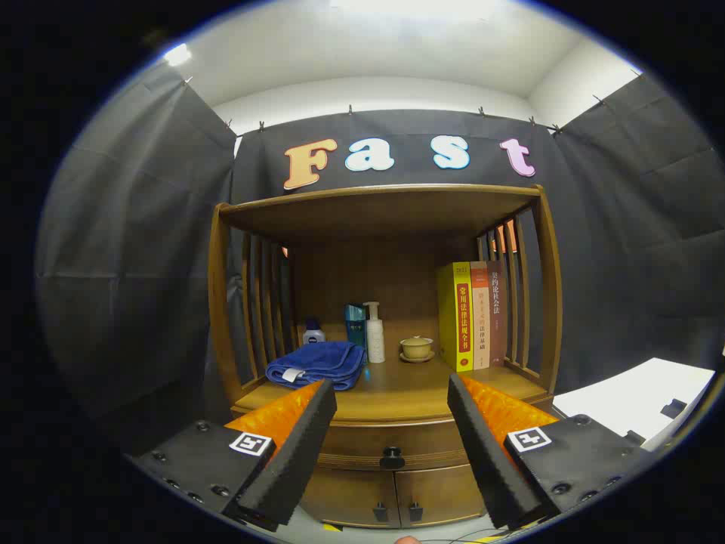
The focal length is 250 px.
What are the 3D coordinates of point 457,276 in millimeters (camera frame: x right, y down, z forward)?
(203, 9, 504)

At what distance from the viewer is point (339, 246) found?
2.348 feet

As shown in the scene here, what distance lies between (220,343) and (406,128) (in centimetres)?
139.7

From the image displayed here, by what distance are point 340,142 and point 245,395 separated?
1313mm

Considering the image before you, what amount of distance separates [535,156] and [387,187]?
4.485 feet

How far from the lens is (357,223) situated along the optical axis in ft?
1.721

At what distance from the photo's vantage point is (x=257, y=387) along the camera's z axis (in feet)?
1.380

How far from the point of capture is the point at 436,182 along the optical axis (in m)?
1.076

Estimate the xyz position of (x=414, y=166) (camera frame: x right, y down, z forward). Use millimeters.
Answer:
(243, -600, 1099)

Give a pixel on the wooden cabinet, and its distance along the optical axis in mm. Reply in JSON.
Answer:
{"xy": [386, 317], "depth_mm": 668}

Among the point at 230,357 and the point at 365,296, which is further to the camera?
the point at 365,296

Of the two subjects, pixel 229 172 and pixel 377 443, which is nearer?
pixel 377 443

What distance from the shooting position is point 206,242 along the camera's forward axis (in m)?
0.932

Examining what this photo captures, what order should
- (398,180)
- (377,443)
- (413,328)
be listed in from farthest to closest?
(398,180), (413,328), (377,443)

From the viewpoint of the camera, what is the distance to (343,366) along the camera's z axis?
17.93 inches

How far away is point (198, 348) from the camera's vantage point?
75.9cm

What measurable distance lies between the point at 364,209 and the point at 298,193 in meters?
0.808

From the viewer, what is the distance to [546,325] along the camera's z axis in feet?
1.019
